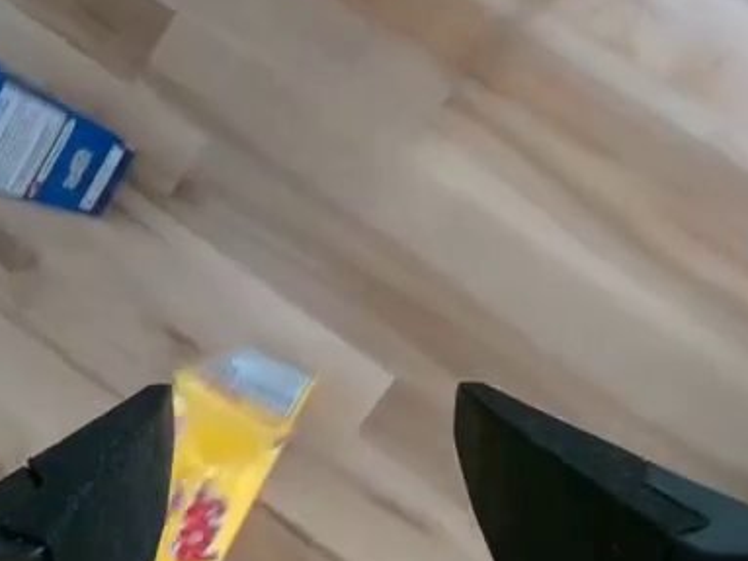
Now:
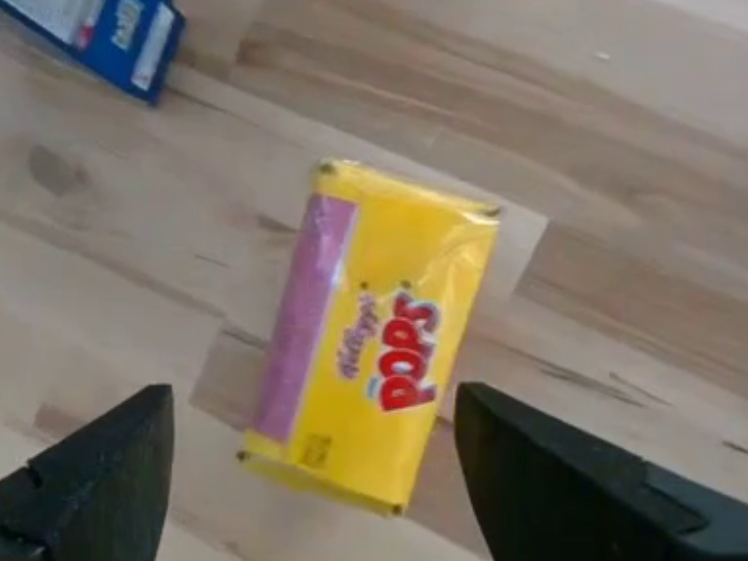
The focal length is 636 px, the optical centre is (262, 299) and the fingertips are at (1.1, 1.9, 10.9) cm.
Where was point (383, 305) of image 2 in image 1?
[190, 492]
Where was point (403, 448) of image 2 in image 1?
out of view
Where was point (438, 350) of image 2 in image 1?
[222, 530]
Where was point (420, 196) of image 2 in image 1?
[234, 414]
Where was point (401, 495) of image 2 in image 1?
out of view
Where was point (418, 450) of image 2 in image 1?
out of view
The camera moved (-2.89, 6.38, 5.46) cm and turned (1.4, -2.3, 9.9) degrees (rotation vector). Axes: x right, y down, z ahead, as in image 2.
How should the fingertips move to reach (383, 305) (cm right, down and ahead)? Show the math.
Same point in image 1: (190, 492)
Lens distortion: small
Without the rotation = (190, 492) rotated by (-1.4, 2.3, -9.9) degrees = (251, 516)
Disparity in y = 516 − 305 = 211 px
Pixels from centre = 516 − 299 = 217 px
Depth = (focal length × move down − pixels from centre × move ahead) / disparity = (636 × 6.38 − 217 × 5.46) / 211 = (4057.68 − 1184.82) / 211 = 2872.86 / 211 = 13.6 cm
Right of the camera = (x − centre x) × depth / focal length = (383 − 262) × 13.6 / 636 = 2.6 cm
Down from the camera = (y − centre y) × depth / focal length = (305 − 299) × 13.6 / 636 = 0.1 cm
Offset = (right, down, depth) − fingertips = (2.6, 0.1, 13.6) − (1.1, 1.9, 10.9) = (1.5, -1.8, 2.7) cm
Between the fingers? no
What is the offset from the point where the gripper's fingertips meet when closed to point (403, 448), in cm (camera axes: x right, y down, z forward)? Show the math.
Same point in image 1: out of view, so can't triangulate
Depth ≈ 13.6 cm
Right of the camera = (x − centre x) × depth / focal length = (403 − 262) × 13.6 / 636 = 3.0 cm
Down from the camera = (y − centre y) × depth / focal length = (448 − 299) × 13.6 / 636 = 3.2 cm
Offset = (right, down, depth) − fingertips = (3.0, 3.2, 13.6) − (1.1, 1.9, 10.9) = (1.9, 1.3, 2.7) cm
Between the fingers? no
